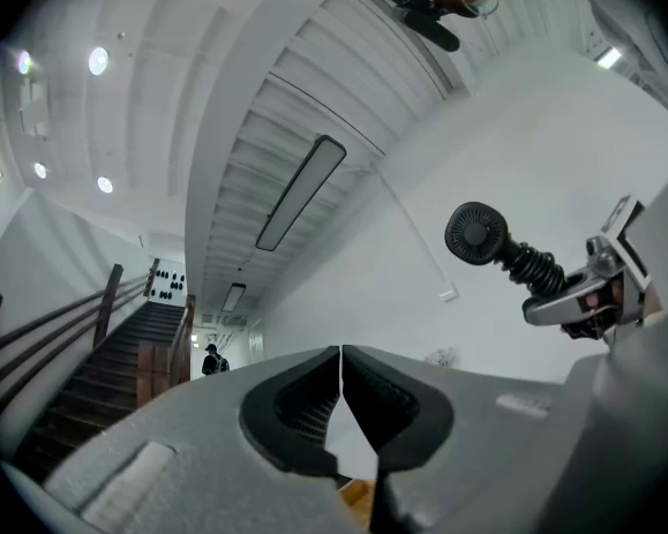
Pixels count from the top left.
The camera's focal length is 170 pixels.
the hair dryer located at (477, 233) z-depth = 15 cm.
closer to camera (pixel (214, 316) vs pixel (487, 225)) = Pixel (487, 225).
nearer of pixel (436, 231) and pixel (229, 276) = Pixel (436, 231).
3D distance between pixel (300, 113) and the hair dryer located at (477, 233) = 142 cm.
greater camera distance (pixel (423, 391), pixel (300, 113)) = Pixel (300, 113).
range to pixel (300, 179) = 109 cm.
